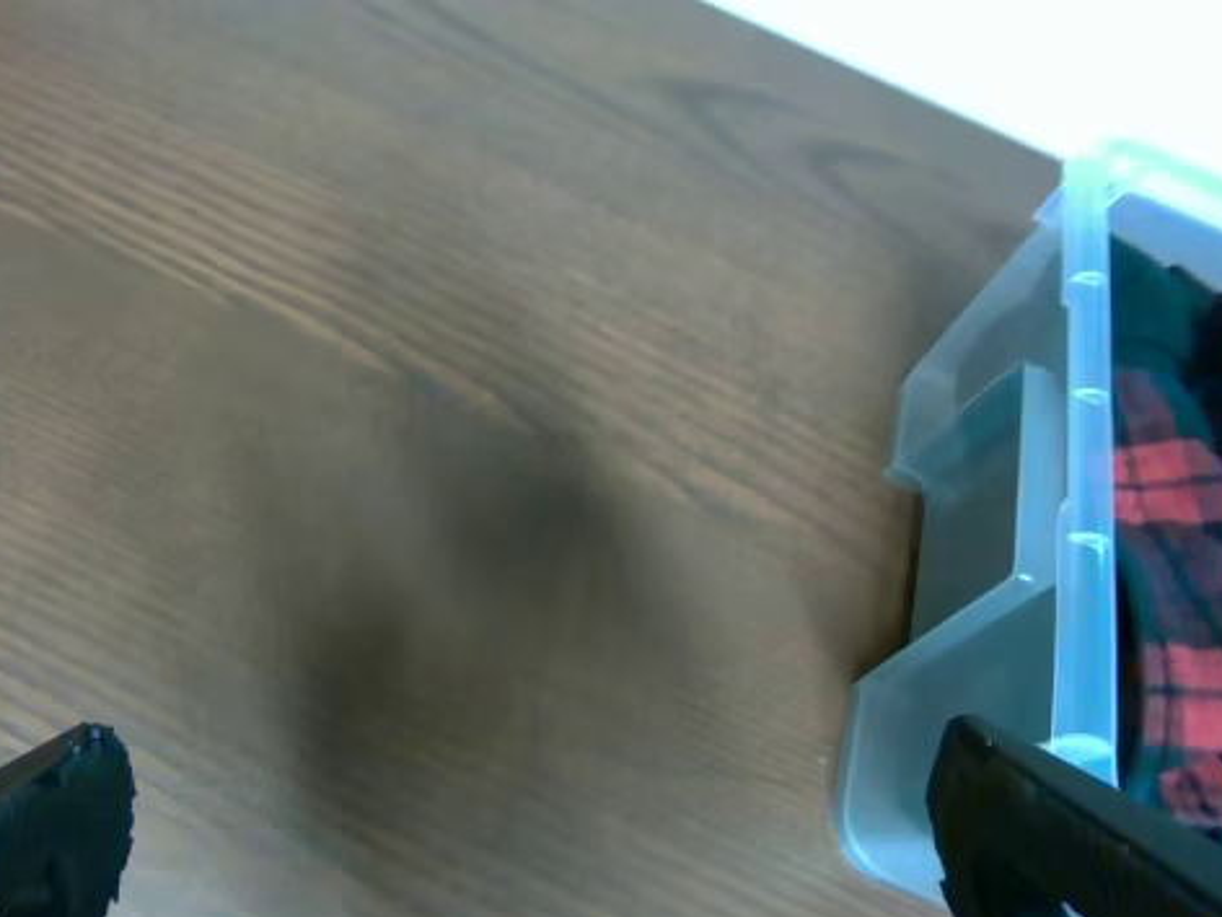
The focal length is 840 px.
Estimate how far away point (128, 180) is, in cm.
36.9
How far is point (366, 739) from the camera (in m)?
0.286
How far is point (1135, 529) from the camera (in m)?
0.249
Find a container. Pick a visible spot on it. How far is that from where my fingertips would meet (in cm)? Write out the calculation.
Where the fingertips would meet: at (505, 766), depth ≈ 9.5 cm
Container: at (1005, 659), depth ≈ 24.7 cm
Ahead = object depth − fingertip depth = 24.7 − 9.5 = 15.2 cm
Right of the fingertips ≈ 14.6 cm
Down from the fingertips ≈ 2.3 cm
Total distance = √(ahead² + right² + down²) = √(15.2² + 14.6² + 2.3²) = 21.2 cm
